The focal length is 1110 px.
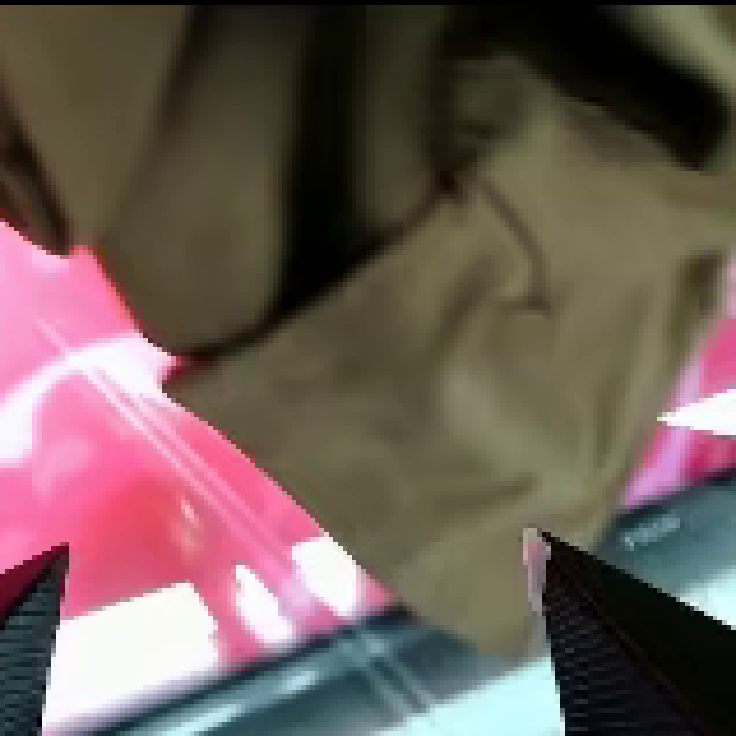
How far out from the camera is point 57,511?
28.1 cm

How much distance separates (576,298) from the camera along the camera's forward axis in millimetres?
351

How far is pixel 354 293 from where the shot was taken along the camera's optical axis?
0.964 feet

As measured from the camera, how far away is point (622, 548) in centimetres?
42.5

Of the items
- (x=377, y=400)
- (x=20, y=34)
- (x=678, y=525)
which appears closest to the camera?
(x=20, y=34)

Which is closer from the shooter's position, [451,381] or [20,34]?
[20,34]

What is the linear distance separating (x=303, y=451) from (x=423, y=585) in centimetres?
7.5

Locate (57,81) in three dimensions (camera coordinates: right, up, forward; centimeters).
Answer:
(-6.5, 6.0, 23.1)

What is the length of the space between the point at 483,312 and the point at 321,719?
0.463ft

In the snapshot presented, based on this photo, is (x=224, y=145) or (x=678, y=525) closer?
(x=224, y=145)

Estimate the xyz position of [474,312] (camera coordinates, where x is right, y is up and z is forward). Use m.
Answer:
(0.030, 0.016, 0.323)

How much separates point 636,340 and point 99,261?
0.194 m

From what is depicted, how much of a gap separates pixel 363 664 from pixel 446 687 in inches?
1.52

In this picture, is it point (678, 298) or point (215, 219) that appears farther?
point (678, 298)

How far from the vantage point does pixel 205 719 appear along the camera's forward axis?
0.334 m

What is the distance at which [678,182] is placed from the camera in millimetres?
355

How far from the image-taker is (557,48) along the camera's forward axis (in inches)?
11.88

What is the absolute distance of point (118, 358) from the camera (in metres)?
0.275

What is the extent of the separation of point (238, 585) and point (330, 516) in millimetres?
34

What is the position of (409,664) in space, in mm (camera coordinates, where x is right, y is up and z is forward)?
(14, -99, 370)

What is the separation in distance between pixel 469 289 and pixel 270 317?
0.200 feet

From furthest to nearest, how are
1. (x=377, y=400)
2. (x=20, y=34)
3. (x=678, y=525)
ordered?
1. (x=678, y=525)
2. (x=377, y=400)
3. (x=20, y=34)

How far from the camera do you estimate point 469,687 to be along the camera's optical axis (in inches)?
15.31
